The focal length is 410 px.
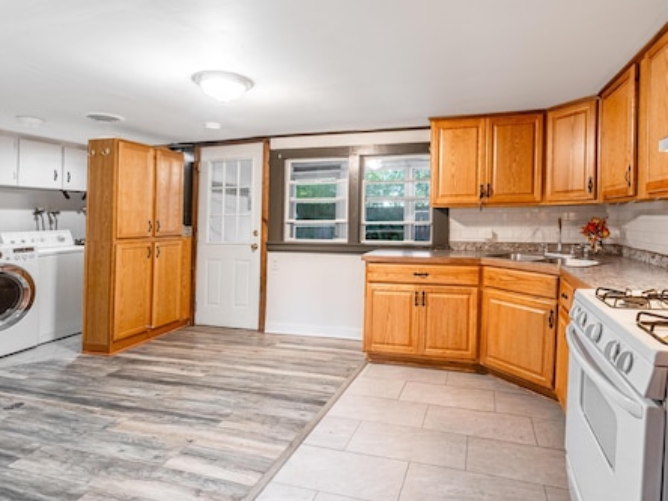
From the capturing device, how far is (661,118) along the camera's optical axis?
1829mm

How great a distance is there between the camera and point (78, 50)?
219cm

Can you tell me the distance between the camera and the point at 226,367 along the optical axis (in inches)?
137

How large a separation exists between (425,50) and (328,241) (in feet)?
8.16

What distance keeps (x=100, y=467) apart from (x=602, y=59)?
132 inches

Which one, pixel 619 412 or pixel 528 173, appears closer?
pixel 619 412

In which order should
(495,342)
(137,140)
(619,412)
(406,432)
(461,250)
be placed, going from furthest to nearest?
(137,140) → (461,250) → (495,342) → (406,432) → (619,412)

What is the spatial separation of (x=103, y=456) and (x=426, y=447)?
166 cm

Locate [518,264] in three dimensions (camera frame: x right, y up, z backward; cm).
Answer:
(130, -9, -282)

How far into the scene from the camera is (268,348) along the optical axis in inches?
156

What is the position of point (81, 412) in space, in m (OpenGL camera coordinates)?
(-1.55, -0.99, -2.68)

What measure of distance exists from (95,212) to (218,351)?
1.68m

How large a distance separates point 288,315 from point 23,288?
2.40 metres

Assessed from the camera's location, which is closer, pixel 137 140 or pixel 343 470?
pixel 343 470

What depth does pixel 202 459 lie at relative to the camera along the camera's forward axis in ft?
7.12

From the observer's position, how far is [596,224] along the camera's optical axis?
10.1ft

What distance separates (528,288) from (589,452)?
152 cm

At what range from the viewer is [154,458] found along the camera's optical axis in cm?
219

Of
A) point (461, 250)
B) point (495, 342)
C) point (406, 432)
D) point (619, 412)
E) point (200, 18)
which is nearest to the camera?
point (619, 412)

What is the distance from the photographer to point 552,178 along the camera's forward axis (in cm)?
312

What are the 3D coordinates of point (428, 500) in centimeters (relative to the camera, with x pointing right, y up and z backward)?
(41, -107, -182)

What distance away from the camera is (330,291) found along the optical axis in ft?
14.1

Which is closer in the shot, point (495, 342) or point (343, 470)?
point (343, 470)
